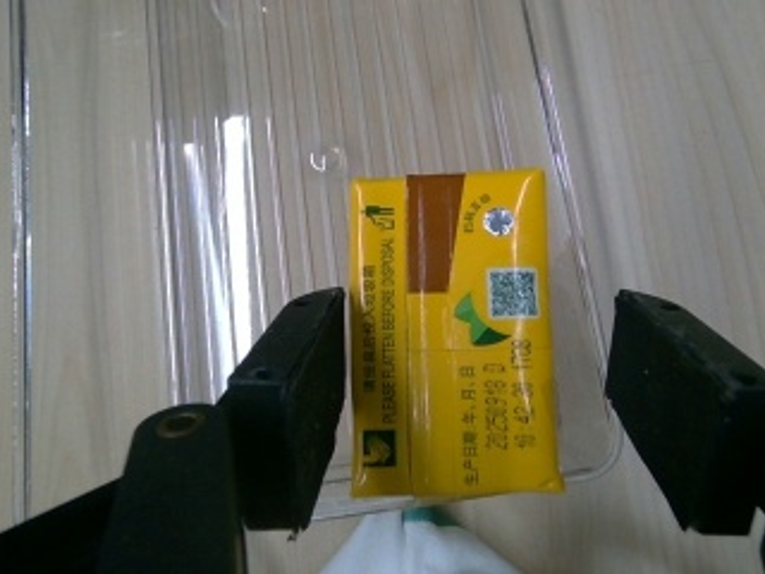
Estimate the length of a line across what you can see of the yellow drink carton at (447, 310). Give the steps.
Physical span ≈ 6.1 cm
Opposite edges: (440, 175), (458, 498)
Span in pixels = √((458 − 440)² + (498 − 175)²) = 324 px
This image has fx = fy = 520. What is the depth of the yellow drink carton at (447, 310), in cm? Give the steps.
Distance = focal length × physical span ÷ span in pixels = 520 × 6.1 ÷ 324 = 9.8 cm
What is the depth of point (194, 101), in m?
0.232
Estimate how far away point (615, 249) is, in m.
0.214
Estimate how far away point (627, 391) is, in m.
0.093
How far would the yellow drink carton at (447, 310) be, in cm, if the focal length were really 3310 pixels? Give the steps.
Distance = focal length × physical span ÷ span in pixels = 3310 × 6.1 ÷ 324 = 62.3 cm
